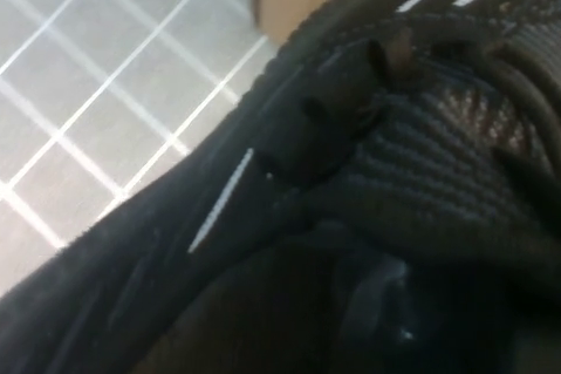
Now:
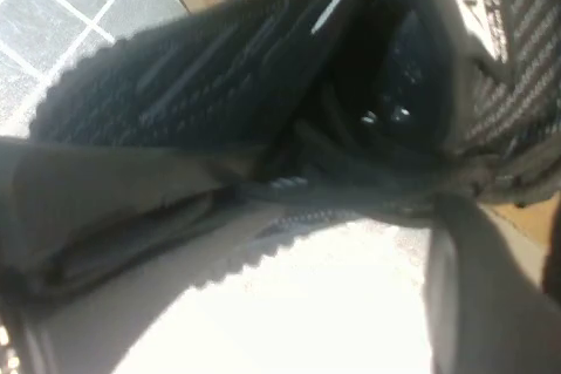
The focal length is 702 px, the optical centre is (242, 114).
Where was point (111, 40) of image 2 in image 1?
[176, 46]
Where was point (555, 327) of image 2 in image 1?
on the gripper
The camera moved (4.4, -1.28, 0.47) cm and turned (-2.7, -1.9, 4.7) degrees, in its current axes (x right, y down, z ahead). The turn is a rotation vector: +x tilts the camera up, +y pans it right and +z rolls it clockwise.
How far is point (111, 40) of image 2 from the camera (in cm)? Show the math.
Same point in image 1: (176, 46)
Lens distortion: small
With the camera's turn undone = (176, 46) rotated by (2.7, 1.9, -4.7) degrees = (192, 17)
Shift in x = 192 - 111 = 81 px
Pixels from centre = 192 - 242 = -50 px
Depth = (focal length * move right - pixels from centre * move ahead) / shift = (702 * 4.4 - (-50) * 0.47) / 81 = (3088.8 - (-23.5)) / 81 = 3112.3 / 81 = 38.4 cm
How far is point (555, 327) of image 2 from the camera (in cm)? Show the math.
Same point in image 1: it moves with the camera, so can't triangulate
Estimated depth ≈ 5.9 cm
